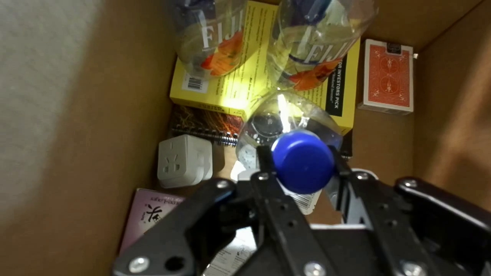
Measured from the camera, the closer of the red card deck at pixel (388, 77) and the white adapter at pixel (184, 161) is the white adapter.
The white adapter at pixel (184, 161) has a width of 5.6 centimetres.
Comparing the purple packet at pixel (149, 214) with the yellow book at pixel (230, 91), the object at greater depth is the yellow book.
